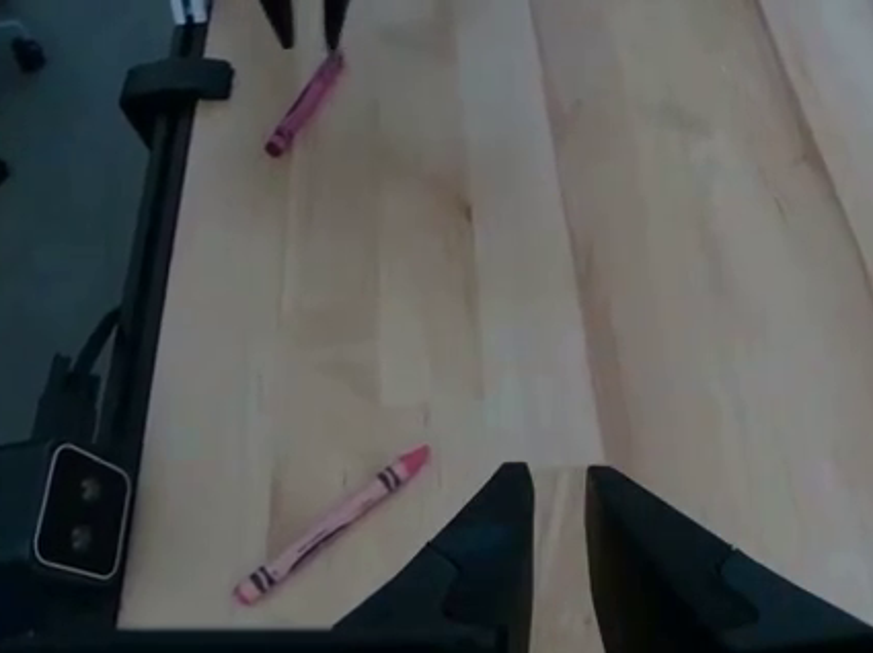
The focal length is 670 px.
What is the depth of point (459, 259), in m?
0.326
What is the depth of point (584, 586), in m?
0.257
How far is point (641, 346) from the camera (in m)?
0.303
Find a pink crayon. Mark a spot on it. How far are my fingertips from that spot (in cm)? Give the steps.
Where the fingertips would meet: at (564, 489), depth ≈ 10.9 cm
Pink crayon: at (393, 479), depth ≈ 27.5 cm
Ahead = object depth - fingertip depth = 27.5 - 10.9 = 16.6 cm
Right of the fingertips ≈ -5.4 cm
Down from the fingertips ≈ 2.4 cm
Straight-line distance = √(ahead² + right² + down²) = √(16.6² + (-5.4)² + 2.4²) = 17.6 cm
